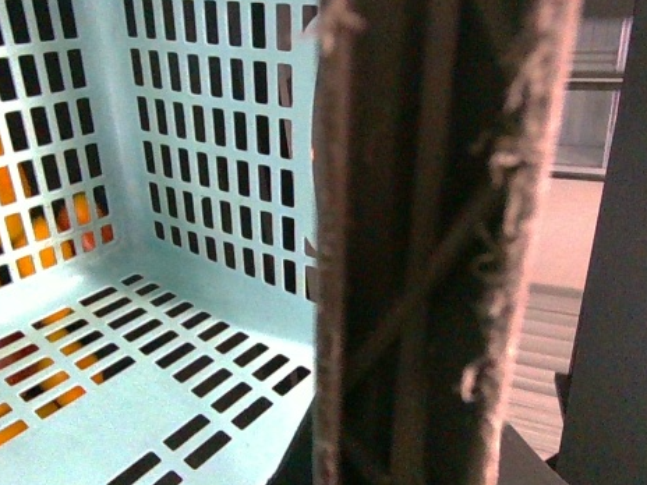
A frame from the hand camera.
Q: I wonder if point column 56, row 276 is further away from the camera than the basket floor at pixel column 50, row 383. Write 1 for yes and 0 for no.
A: 1
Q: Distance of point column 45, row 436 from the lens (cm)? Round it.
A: 26 cm.
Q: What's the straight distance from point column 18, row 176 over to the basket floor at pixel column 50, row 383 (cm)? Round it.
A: 11 cm.
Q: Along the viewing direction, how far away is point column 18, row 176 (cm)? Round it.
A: 31 cm.
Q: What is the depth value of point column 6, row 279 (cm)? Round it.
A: 32 cm.
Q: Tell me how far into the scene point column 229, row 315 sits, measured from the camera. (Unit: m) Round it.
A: 0.34 m.
